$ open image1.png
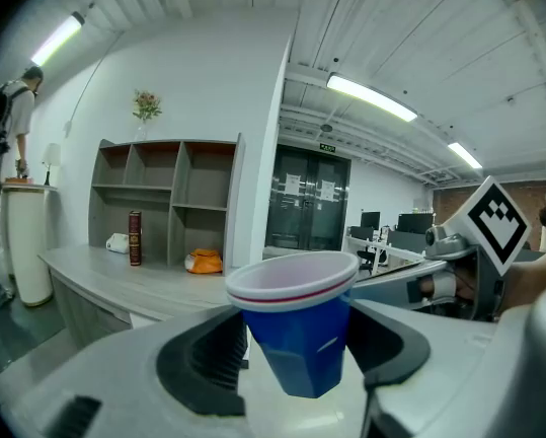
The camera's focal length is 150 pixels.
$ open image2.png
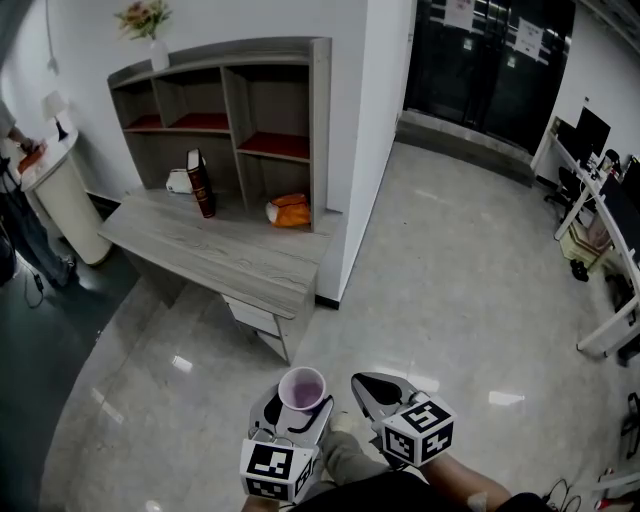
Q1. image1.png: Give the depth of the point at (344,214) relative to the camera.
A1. 3.45 m.

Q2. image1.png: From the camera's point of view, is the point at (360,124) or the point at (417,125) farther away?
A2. The point at (360,124).

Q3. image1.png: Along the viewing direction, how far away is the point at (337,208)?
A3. 3.53 m.

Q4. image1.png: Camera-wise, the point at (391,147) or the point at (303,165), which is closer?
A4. The point at (391,147).

